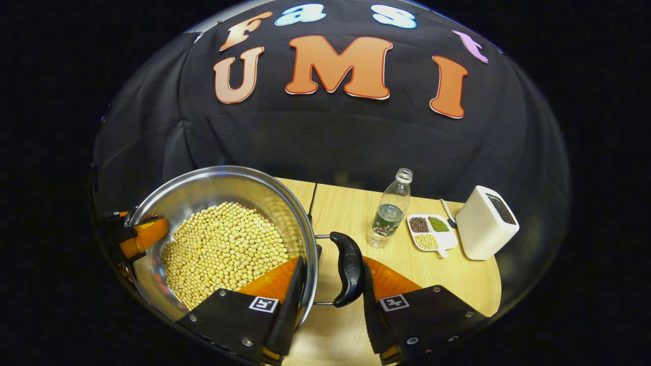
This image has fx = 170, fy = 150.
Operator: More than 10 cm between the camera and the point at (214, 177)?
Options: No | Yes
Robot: Yes
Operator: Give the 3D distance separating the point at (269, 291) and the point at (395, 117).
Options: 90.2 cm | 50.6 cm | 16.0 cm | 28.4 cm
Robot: 50.6 cm
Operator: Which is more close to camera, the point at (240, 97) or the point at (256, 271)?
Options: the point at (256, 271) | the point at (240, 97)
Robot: the point at (256, 271)
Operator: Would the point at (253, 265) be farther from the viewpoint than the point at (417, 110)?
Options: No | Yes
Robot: No
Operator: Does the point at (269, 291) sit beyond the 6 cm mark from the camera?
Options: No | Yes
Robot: Yes
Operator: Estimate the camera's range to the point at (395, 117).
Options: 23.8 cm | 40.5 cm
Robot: 40.5 cm
